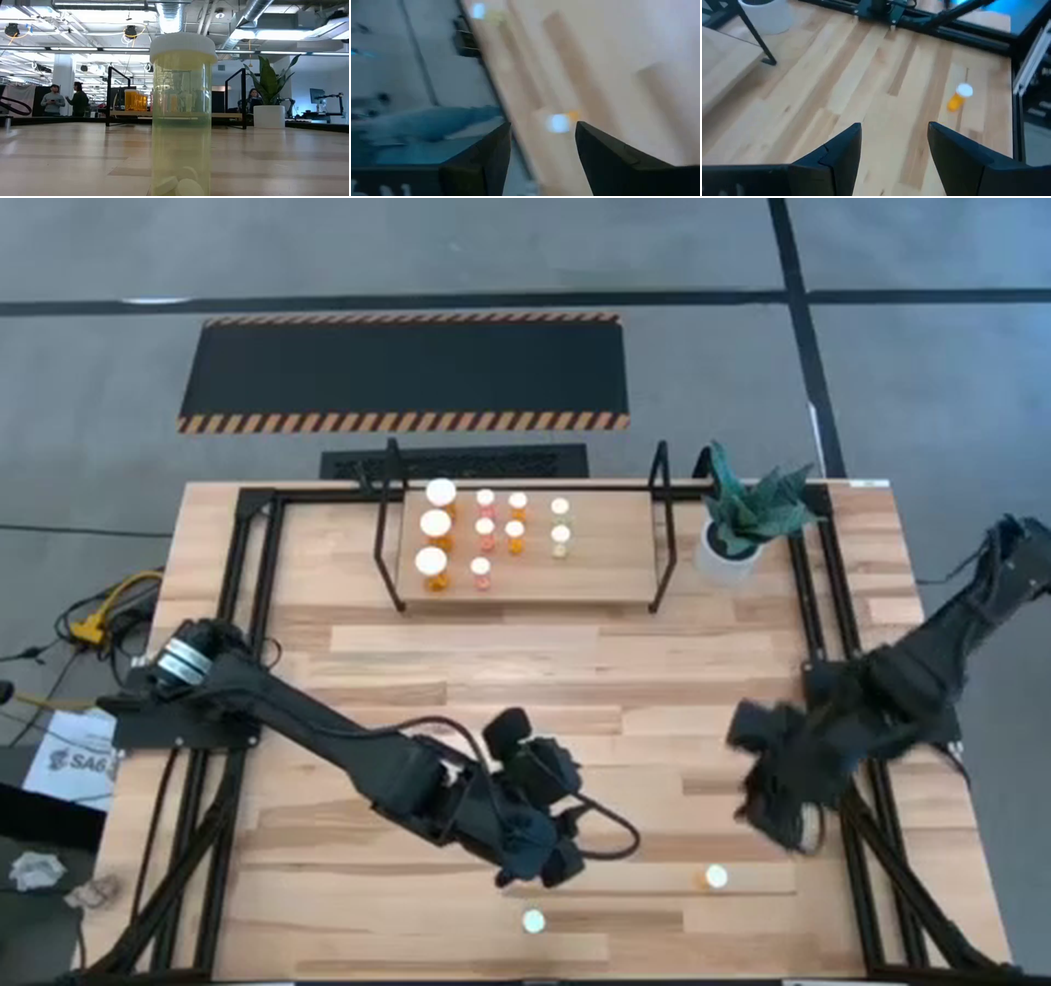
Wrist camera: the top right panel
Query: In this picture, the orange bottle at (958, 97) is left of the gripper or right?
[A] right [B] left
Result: A
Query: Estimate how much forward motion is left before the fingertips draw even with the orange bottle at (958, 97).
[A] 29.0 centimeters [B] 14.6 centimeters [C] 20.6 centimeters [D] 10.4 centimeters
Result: C
